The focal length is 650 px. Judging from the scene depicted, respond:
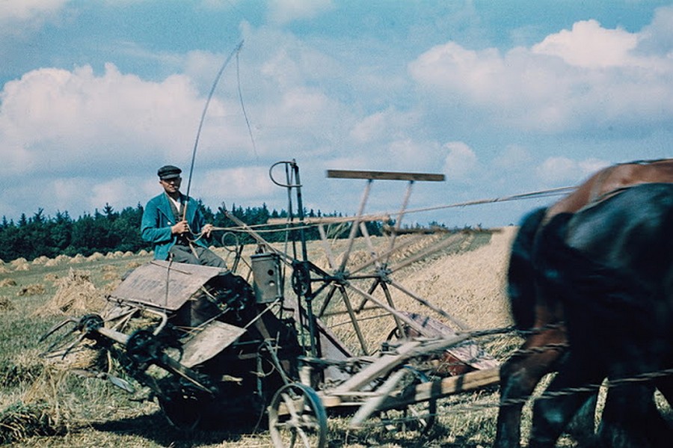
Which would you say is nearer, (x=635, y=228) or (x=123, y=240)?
(x=635, y=228)

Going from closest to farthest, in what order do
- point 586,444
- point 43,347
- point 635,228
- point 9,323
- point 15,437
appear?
1. point 635,228
2. point 586,444
3. point 15,437
4. point 43,347
5. point 9,323

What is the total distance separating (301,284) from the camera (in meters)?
5.36

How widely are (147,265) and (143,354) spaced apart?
132cm

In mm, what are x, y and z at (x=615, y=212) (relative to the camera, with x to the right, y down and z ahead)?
(1536, -66, 3590)

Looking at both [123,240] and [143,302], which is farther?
[123,240]

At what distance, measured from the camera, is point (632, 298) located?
353 centimetres

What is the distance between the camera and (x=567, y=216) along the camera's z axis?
13.0 ft

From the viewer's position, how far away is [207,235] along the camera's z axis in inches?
243

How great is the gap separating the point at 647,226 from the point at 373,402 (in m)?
2.00

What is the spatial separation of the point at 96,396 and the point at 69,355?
1.25 metres

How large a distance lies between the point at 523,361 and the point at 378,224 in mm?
2318

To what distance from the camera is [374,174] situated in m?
5.21

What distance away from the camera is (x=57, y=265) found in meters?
38.2

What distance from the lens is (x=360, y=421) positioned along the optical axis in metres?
4.12

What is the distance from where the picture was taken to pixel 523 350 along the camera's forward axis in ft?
13.4

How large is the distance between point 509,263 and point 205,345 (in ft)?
7.96

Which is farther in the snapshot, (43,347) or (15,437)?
(43,347)

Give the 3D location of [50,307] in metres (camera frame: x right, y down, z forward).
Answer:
(-6.38, 1.85, 14.52)

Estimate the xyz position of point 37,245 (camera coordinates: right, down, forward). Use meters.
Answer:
(-23.88, 1.73, 51.91)

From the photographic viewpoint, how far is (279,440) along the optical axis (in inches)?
191

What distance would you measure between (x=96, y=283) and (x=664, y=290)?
20.9 metres

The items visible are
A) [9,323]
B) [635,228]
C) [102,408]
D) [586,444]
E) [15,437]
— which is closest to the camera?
[635,228]
